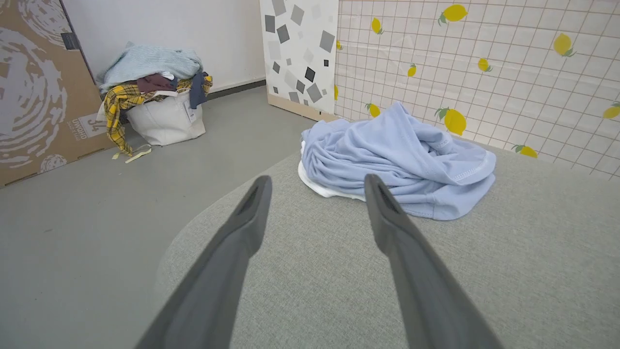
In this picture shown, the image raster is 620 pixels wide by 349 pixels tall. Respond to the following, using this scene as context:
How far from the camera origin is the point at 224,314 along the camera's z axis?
61 mm

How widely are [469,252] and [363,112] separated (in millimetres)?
1001

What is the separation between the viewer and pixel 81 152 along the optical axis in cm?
110.6

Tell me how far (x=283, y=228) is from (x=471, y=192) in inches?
9.11

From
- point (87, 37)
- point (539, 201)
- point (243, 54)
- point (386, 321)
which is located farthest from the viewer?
point (243, 54)

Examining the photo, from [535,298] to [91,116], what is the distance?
5.050 feet

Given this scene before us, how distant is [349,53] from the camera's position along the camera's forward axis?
1074mm

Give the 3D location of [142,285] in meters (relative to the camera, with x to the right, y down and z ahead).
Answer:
(-0.440, 0.318, 0.605)

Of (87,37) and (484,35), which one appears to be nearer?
(484,35)

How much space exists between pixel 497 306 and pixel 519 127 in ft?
2.786

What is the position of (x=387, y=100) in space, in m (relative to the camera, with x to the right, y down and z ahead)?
(0.347, -0.291, 1.055)

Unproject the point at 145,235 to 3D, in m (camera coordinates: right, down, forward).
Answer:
(-0.522, 0.224, 0.739)

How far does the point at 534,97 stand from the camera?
720 millimetres

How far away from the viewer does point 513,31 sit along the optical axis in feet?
2.262

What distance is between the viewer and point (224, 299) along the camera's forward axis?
0.062 meters

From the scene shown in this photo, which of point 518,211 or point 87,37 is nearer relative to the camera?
point 518,211

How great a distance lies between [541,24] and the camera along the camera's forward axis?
642 millimetres

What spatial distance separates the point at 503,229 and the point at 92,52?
170.4 centimetres

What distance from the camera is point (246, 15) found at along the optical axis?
5.444ft

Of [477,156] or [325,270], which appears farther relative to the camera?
[477,156]

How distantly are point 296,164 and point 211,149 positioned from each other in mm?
919

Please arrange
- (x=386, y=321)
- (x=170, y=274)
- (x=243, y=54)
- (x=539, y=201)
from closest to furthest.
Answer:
(x=386, y=321) < (x=170, y=274) < (x=539, y=201) < (x=243, y=54)

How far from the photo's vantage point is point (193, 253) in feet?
0.881
